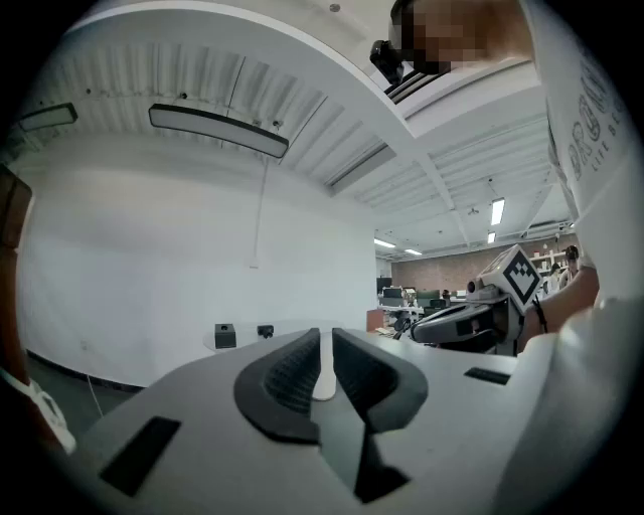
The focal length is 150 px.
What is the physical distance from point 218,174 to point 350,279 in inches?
79.17

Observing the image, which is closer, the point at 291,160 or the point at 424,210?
the point at 291,160

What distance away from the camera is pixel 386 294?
3.775 metres

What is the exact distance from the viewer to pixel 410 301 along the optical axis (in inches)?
135.56

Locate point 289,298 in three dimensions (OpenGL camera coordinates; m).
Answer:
(-0.337, -0.449, -1.522)

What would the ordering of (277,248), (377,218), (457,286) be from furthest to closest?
(457,286), (377,218), (277,248)

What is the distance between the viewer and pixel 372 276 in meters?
2.333

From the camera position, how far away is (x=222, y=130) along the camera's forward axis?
81.9 cm

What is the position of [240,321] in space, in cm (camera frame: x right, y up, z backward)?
(-73.4, -60.5, -122.2)

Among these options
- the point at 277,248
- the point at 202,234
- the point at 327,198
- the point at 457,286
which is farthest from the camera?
the point at 457,286

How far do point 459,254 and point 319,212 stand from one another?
526.3 centimetres

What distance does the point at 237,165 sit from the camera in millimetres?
1394

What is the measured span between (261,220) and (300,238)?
473 mm

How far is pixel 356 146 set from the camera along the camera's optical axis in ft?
4.620

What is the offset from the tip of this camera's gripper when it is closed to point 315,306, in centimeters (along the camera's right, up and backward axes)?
(-8.0, -53.2, -156.7)

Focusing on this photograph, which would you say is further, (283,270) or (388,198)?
(388,198)

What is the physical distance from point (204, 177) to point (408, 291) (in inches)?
187.70

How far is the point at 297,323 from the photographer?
4.511 ft

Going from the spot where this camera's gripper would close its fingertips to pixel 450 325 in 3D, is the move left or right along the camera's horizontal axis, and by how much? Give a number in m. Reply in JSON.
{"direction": "right", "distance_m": 0.152}

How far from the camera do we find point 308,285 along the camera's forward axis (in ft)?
5.482

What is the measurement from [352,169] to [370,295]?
181.6 cm

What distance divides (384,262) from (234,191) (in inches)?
189.67

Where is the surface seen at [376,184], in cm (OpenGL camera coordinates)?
(79.7, 102.4, -201.5)

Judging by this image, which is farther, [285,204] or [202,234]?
[285,204]

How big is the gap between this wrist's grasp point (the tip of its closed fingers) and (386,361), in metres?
0.056

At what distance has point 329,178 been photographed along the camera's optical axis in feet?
6.390

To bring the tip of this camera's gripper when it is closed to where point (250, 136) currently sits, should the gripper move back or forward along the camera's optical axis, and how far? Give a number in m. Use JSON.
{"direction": "forward", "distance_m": 0.808}
